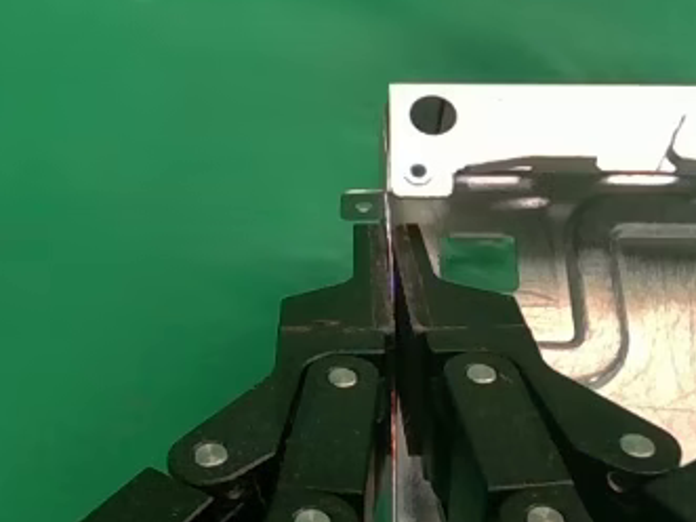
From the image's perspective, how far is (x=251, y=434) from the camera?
4.15 inches

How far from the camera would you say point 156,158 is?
18.9 cm

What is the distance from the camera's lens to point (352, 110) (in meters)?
0.20

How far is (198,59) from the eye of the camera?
0.645 feet

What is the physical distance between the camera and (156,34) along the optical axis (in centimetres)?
19.6

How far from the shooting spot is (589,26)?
0.702ft
